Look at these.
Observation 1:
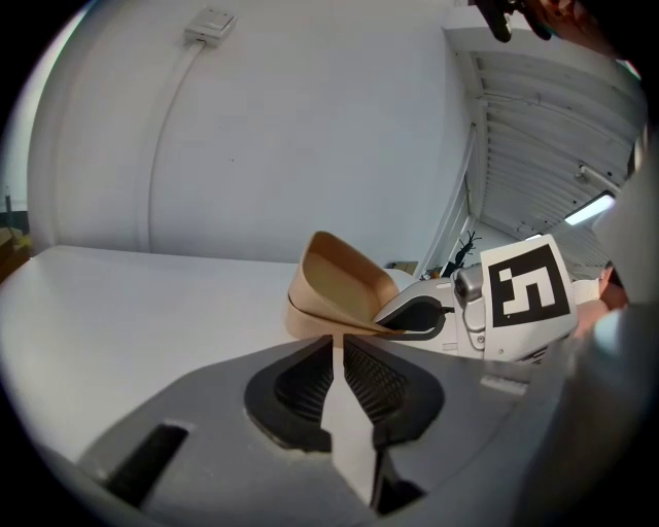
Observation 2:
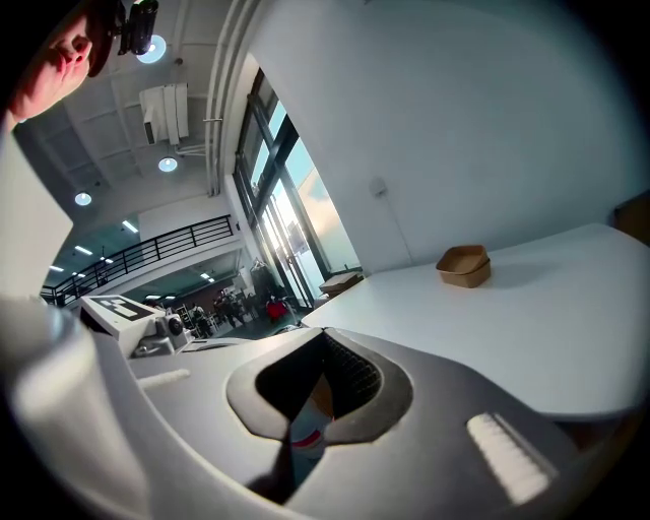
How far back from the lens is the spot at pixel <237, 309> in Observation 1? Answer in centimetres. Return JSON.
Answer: {"value_cm": 19.4}
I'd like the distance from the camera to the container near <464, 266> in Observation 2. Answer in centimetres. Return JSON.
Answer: {"value_cm": 39.1}
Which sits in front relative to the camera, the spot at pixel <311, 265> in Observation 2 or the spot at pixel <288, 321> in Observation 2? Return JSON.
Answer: {"value": "spot at pixel <311, 265> in Observation 2"}
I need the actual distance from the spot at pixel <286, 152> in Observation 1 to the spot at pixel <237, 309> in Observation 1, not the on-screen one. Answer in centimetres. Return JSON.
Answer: {"value_cm": 36.0}
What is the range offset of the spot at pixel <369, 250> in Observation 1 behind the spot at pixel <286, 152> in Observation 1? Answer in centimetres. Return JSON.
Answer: {"value_cm": 40.5}
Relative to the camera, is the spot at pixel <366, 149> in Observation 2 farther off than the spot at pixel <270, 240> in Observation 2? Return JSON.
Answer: {"value": false}
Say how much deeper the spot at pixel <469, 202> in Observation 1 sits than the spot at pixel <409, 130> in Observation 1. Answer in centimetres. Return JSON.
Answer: {"value_cm": 235.8}
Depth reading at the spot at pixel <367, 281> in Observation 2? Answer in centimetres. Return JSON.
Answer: {"value_cm": 93.6}
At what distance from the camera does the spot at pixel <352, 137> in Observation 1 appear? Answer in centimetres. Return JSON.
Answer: {"value_cm": 40.1}
